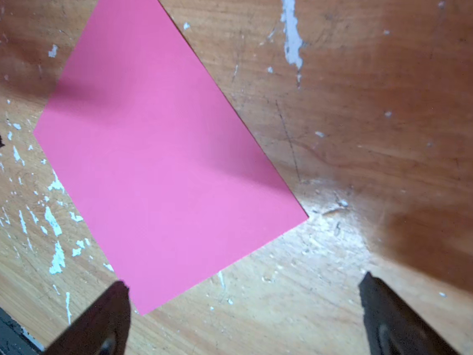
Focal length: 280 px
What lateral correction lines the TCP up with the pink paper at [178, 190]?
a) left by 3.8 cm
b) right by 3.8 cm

a)

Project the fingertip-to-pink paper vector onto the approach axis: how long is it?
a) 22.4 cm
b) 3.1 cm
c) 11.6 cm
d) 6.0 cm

d)

